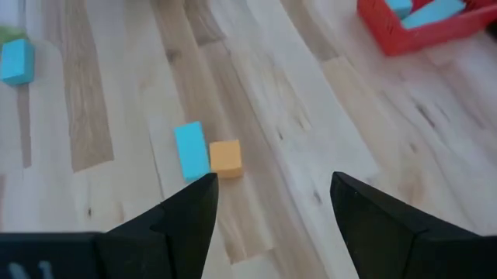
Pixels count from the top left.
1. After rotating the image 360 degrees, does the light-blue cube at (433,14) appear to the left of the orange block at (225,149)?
no
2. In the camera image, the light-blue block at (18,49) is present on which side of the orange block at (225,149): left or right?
left
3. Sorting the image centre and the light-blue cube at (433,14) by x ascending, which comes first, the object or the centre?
the centre
